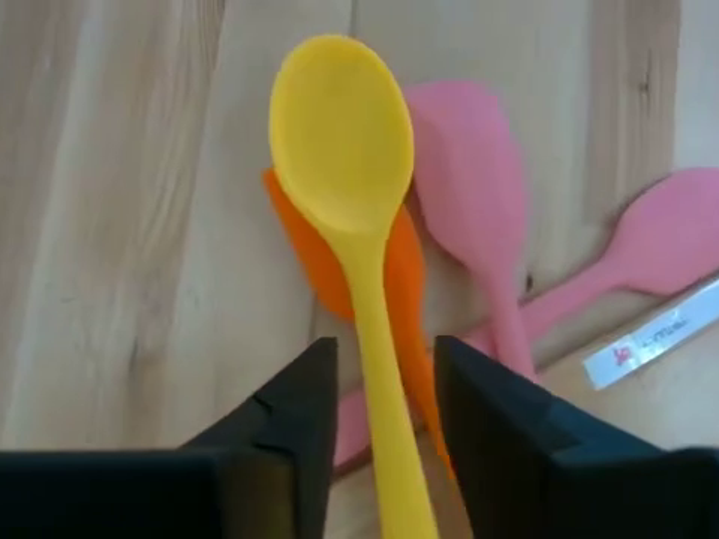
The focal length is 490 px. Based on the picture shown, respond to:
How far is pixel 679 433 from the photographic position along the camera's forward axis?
7.16 inches

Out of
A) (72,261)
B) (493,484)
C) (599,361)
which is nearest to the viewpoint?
(493,484)

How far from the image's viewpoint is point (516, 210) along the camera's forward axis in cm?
17.3

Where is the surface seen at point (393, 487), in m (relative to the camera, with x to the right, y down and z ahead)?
(0.009, 0.060, 0.132)

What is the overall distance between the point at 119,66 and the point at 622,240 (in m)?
0.186

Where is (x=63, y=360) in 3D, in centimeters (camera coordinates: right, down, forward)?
(-9.1, 2.8, 14.5)

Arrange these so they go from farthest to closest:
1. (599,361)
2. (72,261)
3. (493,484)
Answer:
1. (599,361)
2. (72,261)
3. (493,484)

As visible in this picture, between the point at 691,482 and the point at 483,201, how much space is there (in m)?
0.137

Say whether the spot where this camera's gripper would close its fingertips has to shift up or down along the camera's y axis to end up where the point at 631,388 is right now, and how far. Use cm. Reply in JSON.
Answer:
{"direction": "down", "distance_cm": 2.4}

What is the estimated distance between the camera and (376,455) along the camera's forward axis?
137 millimetres

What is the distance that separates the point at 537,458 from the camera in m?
0.061

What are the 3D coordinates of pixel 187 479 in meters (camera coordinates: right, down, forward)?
(-0.012, 0.015, 0.034)

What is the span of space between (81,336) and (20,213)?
1.68 inches

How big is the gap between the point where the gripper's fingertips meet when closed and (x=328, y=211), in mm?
52

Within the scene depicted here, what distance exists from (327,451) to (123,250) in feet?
0.341

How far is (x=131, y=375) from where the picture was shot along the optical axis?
0.148 m

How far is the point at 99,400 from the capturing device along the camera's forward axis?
14.6cm

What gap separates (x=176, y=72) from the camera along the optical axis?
6.29 inches

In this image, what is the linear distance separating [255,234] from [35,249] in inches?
2.66

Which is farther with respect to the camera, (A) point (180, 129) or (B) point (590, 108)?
(B) point (590, 108)

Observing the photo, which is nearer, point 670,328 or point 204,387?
point 204,387

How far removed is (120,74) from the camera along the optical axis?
6.15 inches

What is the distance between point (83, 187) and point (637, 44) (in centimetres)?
21.3

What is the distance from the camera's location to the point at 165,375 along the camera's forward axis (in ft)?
0.492

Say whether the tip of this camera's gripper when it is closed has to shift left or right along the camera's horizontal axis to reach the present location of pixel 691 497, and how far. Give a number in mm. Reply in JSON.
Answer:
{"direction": "right", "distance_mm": 20}

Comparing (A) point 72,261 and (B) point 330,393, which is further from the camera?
(A) point 72,261

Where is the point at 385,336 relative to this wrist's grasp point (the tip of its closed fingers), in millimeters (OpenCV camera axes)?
(1, -1, 33)
